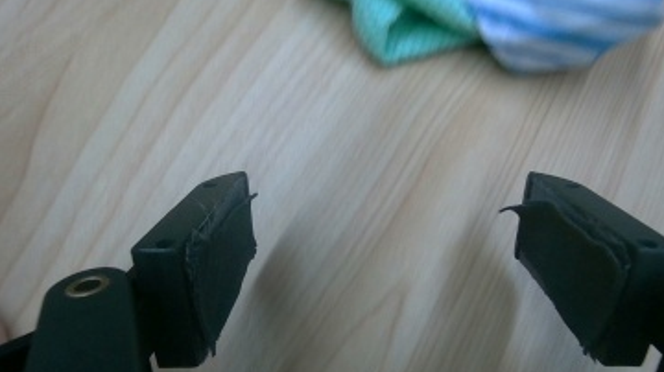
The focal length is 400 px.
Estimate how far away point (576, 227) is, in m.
0.08
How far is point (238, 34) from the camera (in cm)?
14.1
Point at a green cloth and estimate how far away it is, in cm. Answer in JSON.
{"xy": [414, 21], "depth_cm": 13.3}
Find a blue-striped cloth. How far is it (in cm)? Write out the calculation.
Pixel: (552, 24)
Edge pixels: (478, 27), (652, 27)
Span in the image = 652 - 478 = 174 px
Real span: about 5.0 cm
Distance from the camera = focal length * real span / span in the image = 400 * 5.0 / 174 = 11.5 cm
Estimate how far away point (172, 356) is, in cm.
7.2
